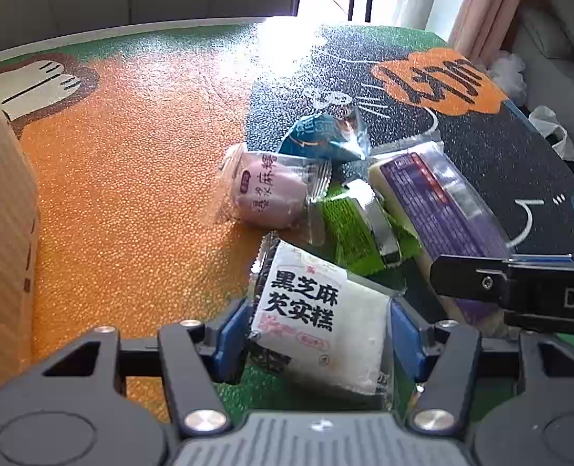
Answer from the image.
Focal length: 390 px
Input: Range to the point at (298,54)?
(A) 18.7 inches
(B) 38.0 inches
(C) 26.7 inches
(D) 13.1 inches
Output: D
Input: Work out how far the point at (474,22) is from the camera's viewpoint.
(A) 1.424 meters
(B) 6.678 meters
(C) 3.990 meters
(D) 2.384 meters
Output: A
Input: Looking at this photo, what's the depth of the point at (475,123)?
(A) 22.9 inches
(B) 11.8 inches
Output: B
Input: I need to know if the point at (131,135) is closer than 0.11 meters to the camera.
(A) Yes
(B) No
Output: B
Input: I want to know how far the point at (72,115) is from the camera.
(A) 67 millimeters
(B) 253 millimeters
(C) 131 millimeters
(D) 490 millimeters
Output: B
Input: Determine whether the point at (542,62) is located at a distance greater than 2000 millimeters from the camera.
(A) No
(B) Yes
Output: A
